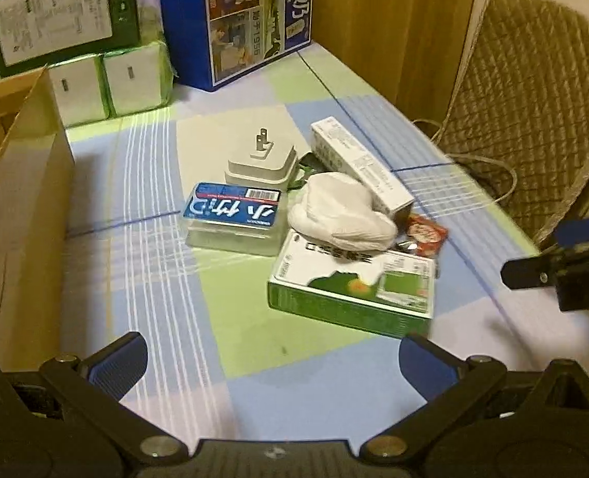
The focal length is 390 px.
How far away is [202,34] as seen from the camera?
461mm

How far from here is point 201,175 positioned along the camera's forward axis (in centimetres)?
39.1

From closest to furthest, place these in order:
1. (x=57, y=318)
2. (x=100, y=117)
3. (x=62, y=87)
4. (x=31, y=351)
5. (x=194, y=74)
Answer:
(x=31, y=351), (x=57, y=318), (x=62, y=87), (x=100, y=117), (x=194, y=74)

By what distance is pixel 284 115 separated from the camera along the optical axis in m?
0.48

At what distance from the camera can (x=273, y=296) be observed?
0.27m

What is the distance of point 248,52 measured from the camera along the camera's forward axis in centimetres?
54.7

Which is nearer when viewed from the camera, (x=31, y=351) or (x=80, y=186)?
(x=31, y=351)

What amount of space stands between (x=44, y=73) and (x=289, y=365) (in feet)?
1.14

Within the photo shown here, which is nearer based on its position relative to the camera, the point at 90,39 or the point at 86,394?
the point at 86,394

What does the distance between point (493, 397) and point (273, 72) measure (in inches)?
23.23

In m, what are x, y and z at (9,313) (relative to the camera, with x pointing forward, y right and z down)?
(0.172, -0.161, 0.042)

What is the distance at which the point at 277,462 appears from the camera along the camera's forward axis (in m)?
0.06

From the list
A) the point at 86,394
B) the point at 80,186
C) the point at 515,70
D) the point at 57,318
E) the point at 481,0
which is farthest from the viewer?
the point at 481,0

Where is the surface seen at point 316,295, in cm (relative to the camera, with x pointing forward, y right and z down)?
(25.9, 1.5, 3.8)

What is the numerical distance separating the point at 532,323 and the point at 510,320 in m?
0.02

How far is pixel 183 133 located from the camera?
445mm

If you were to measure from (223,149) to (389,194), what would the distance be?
0.20m

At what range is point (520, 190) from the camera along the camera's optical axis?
747 millimetres

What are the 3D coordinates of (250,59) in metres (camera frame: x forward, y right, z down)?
(0.558, -0.067, -0.282)

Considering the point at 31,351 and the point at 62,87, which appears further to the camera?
the point at 62,87

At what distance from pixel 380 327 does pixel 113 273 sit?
0.22 m

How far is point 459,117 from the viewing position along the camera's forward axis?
34.45 inches

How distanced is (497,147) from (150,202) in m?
0.77
